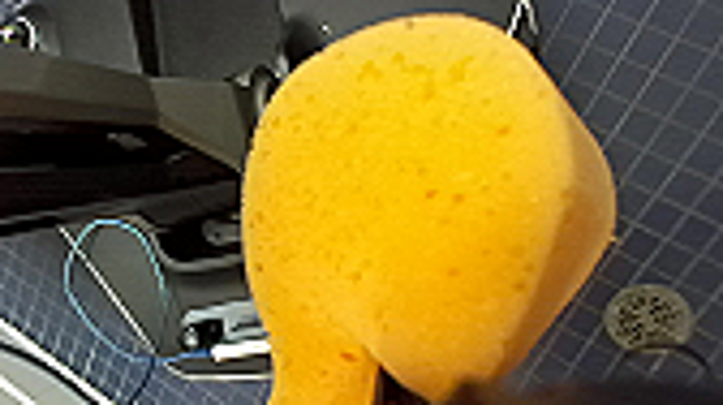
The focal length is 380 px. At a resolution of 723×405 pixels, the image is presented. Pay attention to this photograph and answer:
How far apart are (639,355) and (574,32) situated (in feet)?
1.838

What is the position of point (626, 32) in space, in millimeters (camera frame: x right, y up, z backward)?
(419, 264, -568)

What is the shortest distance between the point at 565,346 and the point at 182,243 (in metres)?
0.659

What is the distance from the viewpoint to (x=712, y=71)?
0.552m

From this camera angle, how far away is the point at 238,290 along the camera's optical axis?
1.406ft

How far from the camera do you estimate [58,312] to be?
0.937m

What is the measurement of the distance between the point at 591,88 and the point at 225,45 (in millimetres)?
551

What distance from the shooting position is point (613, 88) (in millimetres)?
584

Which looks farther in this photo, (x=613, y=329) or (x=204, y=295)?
(x=613, y=329)

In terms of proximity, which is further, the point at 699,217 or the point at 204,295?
the point at 699,217

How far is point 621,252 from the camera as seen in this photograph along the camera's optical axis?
621 millimetres

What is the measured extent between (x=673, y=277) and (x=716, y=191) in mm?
149

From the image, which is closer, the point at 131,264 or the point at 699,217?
the point at 131,264

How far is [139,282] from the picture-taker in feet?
1.523

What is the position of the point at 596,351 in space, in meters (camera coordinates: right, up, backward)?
(0.432, -0.256, -0.659)

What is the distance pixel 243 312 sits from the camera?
0.425 m

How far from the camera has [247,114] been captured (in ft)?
1.060

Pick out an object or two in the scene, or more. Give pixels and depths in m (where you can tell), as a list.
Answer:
- sponge [432,204]
- blue floor [664,131]: 0.578 m
